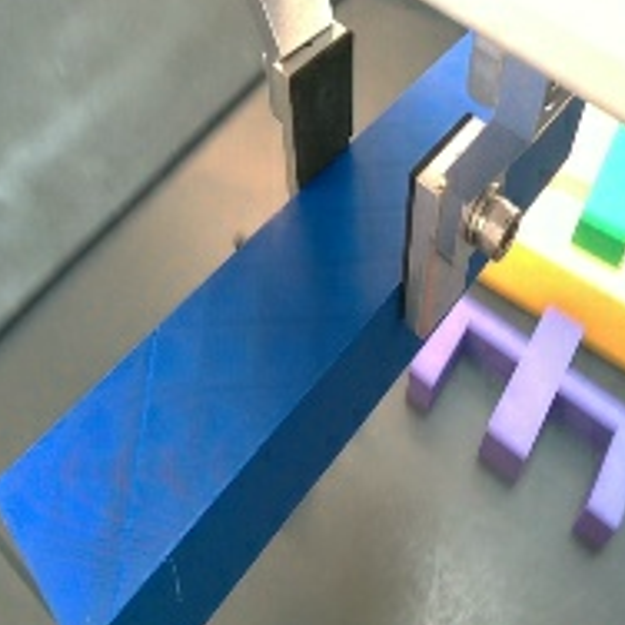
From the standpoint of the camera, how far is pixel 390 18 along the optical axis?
64.8cm

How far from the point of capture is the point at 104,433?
11.1cm

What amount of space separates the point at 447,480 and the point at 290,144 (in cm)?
27.4

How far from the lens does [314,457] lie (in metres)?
0.127

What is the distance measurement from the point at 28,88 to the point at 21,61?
18 millimetres

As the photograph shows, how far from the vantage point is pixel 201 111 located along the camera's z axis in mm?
557

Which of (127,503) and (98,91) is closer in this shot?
(127,503)

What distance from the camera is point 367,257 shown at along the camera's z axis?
0.132 m

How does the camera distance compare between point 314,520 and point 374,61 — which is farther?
point 374,61

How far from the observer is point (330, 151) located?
0.483 feet

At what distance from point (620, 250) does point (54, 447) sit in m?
0.375

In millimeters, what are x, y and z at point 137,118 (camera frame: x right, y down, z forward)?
(-169, -141, 523)

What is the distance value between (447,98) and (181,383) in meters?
0.105

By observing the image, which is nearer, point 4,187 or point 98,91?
point 4,187

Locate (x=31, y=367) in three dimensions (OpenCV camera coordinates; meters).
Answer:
(-0.228, 0.034, 0.431)

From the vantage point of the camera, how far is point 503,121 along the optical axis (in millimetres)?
108

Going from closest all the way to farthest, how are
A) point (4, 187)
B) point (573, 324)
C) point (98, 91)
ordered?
point (573, 324), point (4, 187), point (98, 91)

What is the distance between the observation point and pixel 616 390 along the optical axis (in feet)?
1.263

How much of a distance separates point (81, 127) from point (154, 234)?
0.320ft

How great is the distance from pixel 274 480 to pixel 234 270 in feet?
0.133

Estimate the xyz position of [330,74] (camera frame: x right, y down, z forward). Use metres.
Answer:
(0.005, -0.045, 0.135)

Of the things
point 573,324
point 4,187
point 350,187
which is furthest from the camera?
point 4,187

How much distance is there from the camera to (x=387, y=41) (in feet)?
2.051
